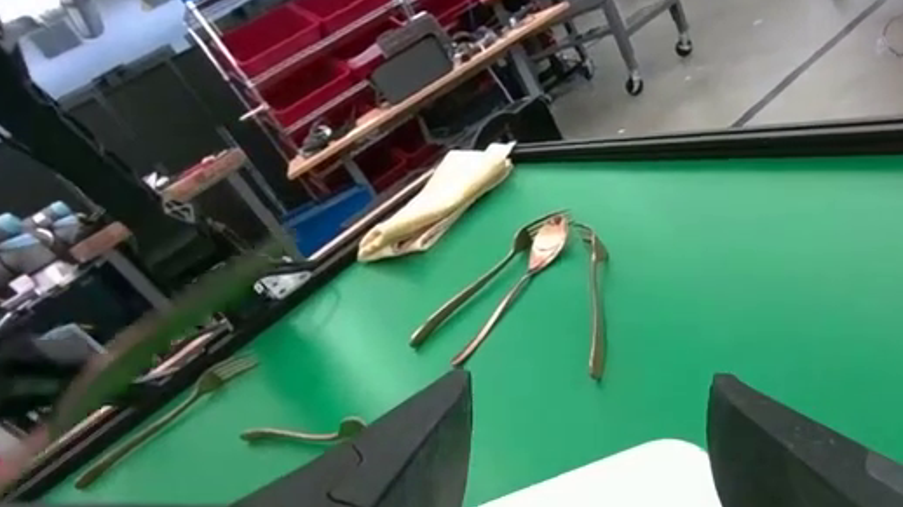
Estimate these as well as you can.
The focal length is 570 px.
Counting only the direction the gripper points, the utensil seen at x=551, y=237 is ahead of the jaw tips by 36.4 cm.
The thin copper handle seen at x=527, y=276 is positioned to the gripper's left.
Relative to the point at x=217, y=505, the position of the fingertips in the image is higher.
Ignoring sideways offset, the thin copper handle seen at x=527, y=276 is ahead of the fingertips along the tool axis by 33.7 cm.
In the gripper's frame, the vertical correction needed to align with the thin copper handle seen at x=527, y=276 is 9.1 cm down.
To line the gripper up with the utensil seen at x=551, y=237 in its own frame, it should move 0.2 cm right and 6.6 cm down.
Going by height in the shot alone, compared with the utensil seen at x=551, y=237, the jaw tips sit lower.
